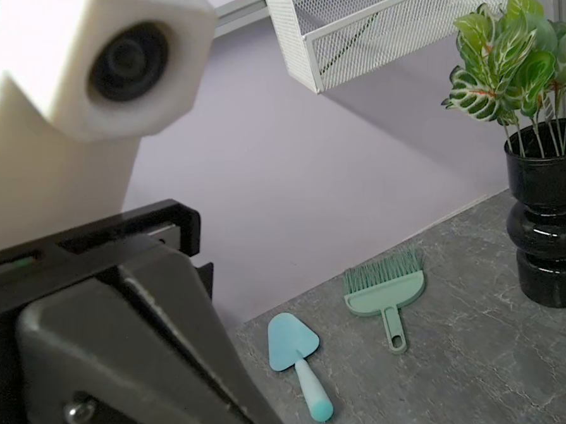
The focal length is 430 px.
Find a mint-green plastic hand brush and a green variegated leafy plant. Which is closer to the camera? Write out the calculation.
Mint-green plastic hand brush: at (386, 282), depth: about 62.4 cm
Green variegated leafy plant: at (534, 60), depth: about 37.2 cm
Comparison: 37.2 < 62.4
Answer: green variegated leafy plant
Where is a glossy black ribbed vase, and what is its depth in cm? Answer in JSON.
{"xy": [559, 218], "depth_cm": 44.1}
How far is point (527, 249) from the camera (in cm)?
47.5
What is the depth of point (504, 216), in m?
0.665
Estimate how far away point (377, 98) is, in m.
0.636
